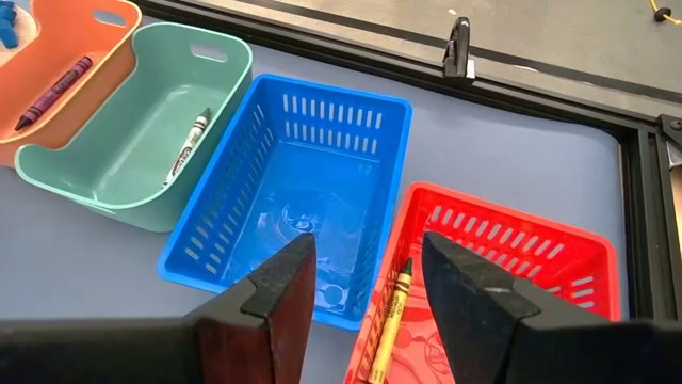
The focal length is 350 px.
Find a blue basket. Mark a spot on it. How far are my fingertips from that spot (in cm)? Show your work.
Where the fingertips would meet: at (374, 250), depth ≈ 10.9 cm
Blue basket: at (293, 192), depth ≈ 26.1 cm
Ahead = object depth - fingertip depth = 26.1 - 10.9 = 15.2 cm
Right of the fingertips ≈ -4.6 cm
Down from the fingertips ≈ -1.7 cm
Distance = √(ahead² + right² + down²) = √(15.2² + (-4.6)² + (-1.7)²) = 16.0 cm
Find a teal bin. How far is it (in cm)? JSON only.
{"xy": [134, 122], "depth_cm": 27.5}
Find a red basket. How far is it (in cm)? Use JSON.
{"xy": [549, 248], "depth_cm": 19.9}
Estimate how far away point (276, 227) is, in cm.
24.7
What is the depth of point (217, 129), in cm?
23.0
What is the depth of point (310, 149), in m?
0.281
